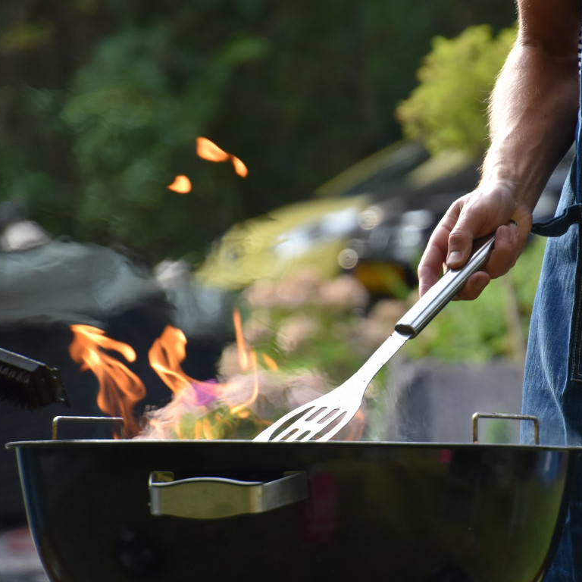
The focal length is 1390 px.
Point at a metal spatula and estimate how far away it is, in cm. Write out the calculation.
Position in the image: (356, 386)
Opposite edges: (259, 440), (492, 246)
Size in the image = √((492 − 259)² + (440 − 246)²) = 303 px
Physical size ≈ 27.2 cm
Depth = focal length × physical size / size in the image = 1390 × 27.2 / 303 = 124.8 cm
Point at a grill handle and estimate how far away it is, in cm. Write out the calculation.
Position in the image: (222, 495)
Opposite edges: (150, 498), (308, 492)
Size in the image = √((308 − 150)² + (498 − 492)²) = 158 px
Physical size ≈ 12.2 cm
Depth = focal length × physical size / size in the image = 1390 × 12.2 / 158 = 107.3 cm
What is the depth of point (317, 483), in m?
1.12
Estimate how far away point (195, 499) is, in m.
1.08
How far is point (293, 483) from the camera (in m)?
1.11
